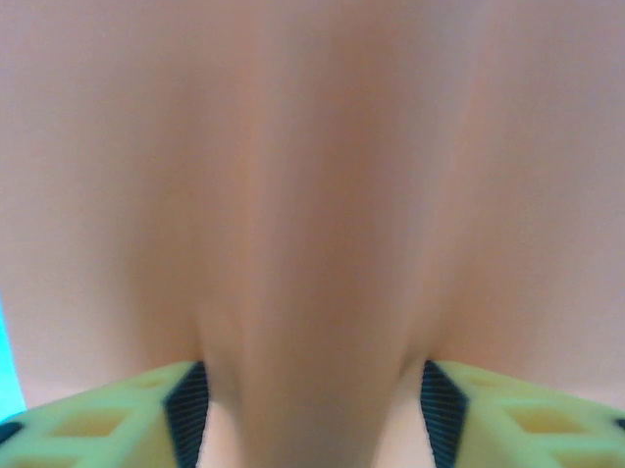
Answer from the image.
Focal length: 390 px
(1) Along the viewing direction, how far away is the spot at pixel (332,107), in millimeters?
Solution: 69
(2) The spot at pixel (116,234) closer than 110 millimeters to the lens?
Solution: yes
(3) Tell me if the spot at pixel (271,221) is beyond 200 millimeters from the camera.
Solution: no
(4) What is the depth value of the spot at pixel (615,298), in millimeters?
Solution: 82
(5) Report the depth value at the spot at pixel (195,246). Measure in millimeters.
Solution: 79
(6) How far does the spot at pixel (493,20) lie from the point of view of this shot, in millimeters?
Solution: 63
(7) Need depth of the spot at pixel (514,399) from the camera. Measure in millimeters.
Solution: 69
